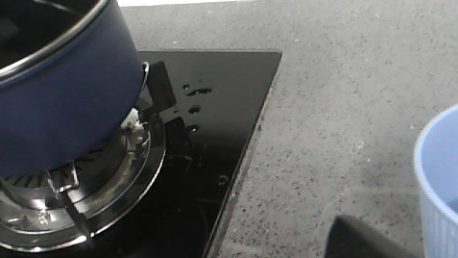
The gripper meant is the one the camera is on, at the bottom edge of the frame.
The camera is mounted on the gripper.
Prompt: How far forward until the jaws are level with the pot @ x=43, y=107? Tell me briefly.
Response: Roughly 6.4 inches ahead of the tips.

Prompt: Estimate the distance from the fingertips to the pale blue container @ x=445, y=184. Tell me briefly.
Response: Looks like 7.3 inches.

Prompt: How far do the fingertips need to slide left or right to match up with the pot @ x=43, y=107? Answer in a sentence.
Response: It comes to 2.6 inches to the left.

